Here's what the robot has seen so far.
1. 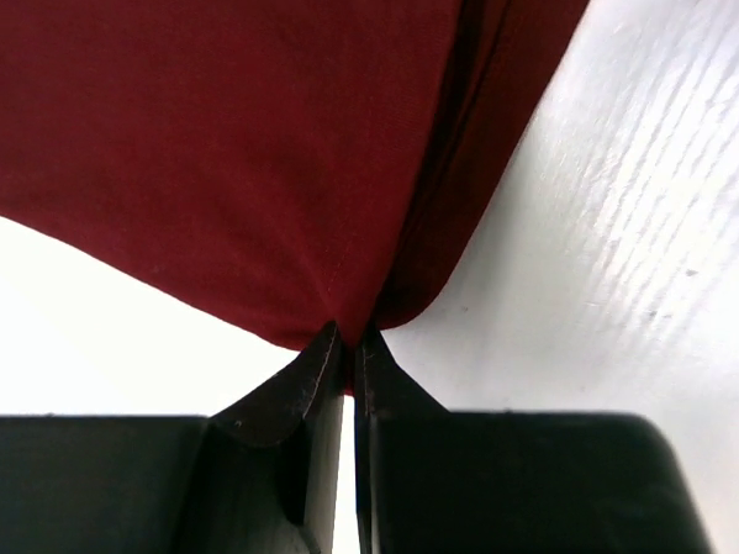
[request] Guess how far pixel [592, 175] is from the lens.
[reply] ~5.2 inches
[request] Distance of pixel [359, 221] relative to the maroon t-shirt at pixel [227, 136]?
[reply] ~2.1 inches
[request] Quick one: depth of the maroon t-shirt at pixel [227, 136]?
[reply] ~6.3 inches
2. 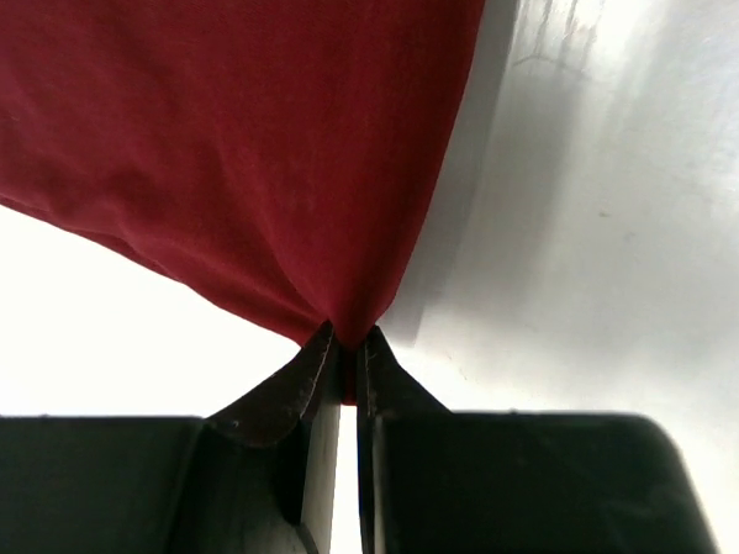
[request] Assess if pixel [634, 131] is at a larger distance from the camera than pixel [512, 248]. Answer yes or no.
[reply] no
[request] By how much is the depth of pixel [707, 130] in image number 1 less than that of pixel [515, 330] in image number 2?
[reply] 1.2 inches
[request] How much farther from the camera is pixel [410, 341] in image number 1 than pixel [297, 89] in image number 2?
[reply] 1.4 inches
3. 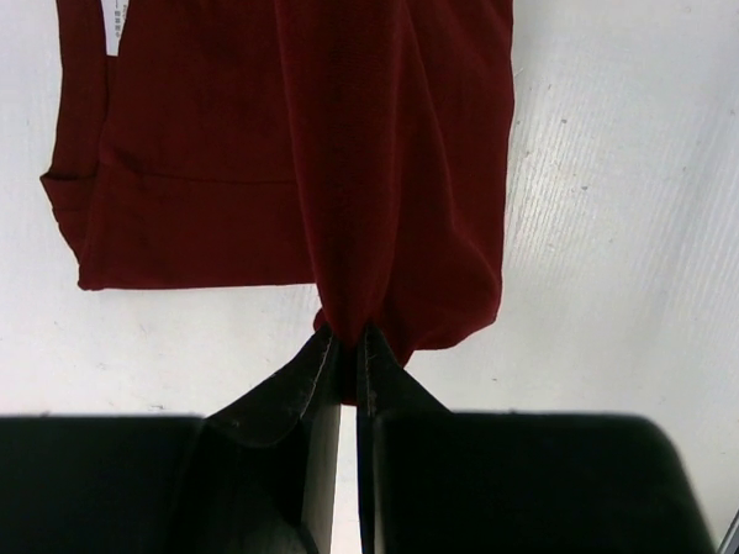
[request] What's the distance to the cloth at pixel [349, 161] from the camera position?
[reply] ~5.5 inches
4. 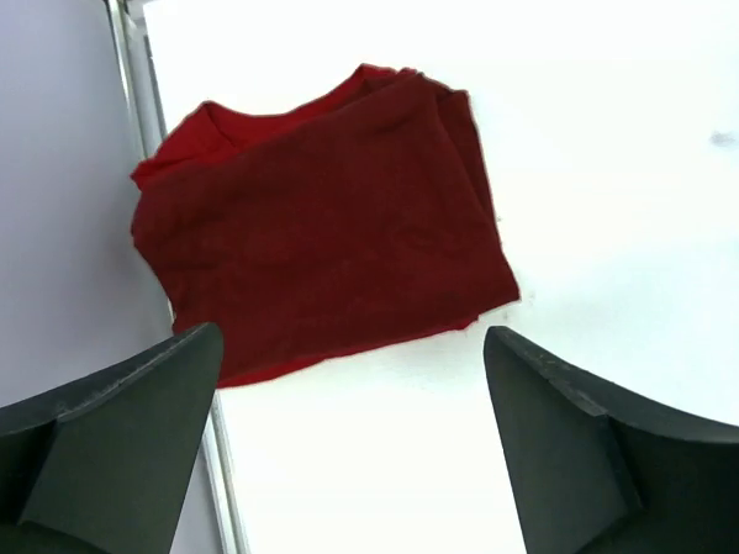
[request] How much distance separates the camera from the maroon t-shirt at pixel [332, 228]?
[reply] ~16.4 inches
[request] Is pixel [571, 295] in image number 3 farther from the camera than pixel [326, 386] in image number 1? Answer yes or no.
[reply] yes
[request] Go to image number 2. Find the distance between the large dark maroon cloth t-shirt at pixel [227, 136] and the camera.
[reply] ~5.9 inches
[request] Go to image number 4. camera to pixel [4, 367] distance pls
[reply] ~12.8 inches
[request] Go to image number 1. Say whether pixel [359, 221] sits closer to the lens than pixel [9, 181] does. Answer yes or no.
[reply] yes
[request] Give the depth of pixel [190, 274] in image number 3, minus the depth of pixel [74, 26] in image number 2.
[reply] 5.5 inches
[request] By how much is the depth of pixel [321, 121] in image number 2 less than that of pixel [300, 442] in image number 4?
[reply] 12.5 inches
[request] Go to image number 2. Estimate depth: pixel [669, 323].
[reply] ~5.0 inches
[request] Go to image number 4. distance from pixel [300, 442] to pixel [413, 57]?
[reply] ~14.8 inches
